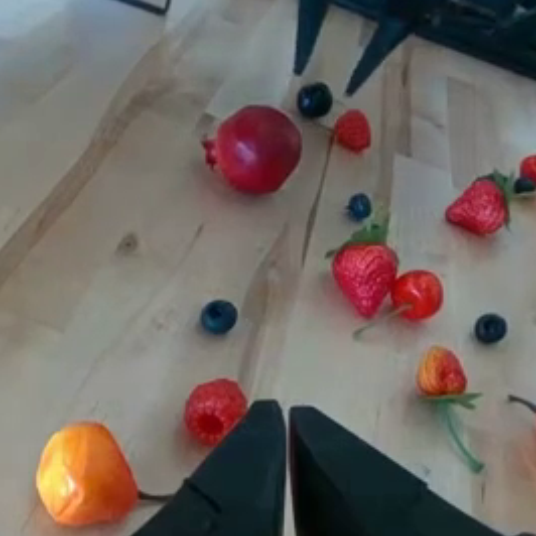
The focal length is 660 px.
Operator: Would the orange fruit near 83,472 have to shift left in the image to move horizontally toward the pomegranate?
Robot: no
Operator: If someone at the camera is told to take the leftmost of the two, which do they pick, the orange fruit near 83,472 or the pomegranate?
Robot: the orange fruit
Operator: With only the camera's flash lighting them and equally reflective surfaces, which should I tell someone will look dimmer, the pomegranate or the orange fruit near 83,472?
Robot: the pomegranate
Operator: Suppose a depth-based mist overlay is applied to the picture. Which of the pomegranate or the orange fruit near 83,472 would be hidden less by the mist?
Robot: the orange fruit
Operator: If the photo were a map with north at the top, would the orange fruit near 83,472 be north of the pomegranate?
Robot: no
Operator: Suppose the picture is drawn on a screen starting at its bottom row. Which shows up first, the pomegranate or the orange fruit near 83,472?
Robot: the orange fruit
